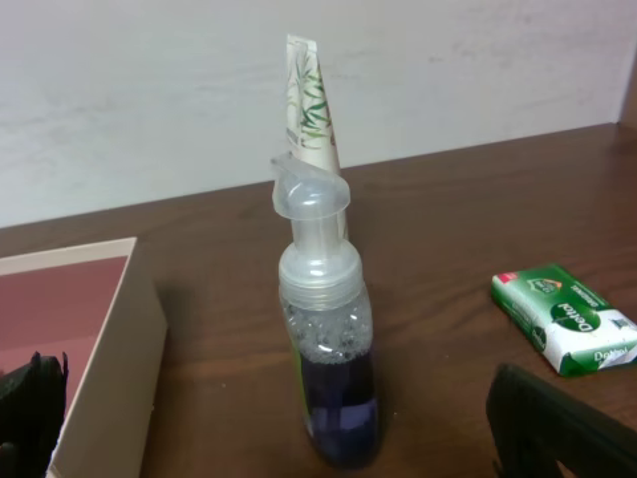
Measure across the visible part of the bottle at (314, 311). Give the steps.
Actual span: about 4.0 cm
Edge pixels: (285, 317), (367, 302)
Span in pixels = sqrt((367 - 285)^2 + (317 - 302)^2) = 83 px
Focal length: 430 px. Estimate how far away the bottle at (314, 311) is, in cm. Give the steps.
Depth = focal length * actual span / span in pixels = 430 * 4.0 / 83 = 20.7 cm
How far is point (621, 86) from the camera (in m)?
0.59
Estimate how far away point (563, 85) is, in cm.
58.3
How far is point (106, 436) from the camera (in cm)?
22.6
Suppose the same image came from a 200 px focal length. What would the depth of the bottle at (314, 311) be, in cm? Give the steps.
Depth = focal length * actual span / span in pixels = 200 * 4.0 / 83 = 9.6 cm
